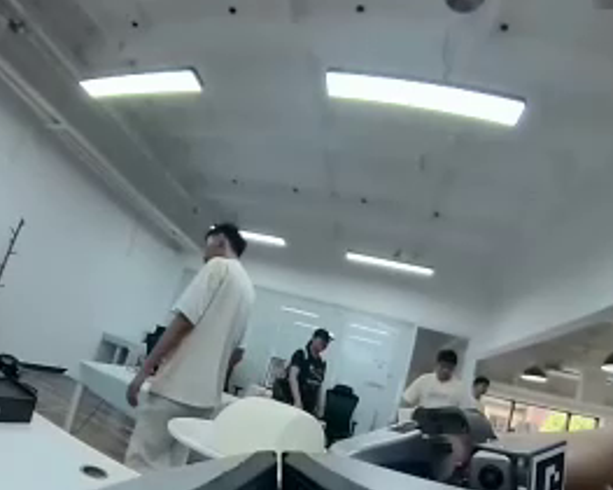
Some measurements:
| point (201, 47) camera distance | 2.93 m |
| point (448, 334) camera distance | 5.06 m |
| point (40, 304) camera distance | 3.48 m |
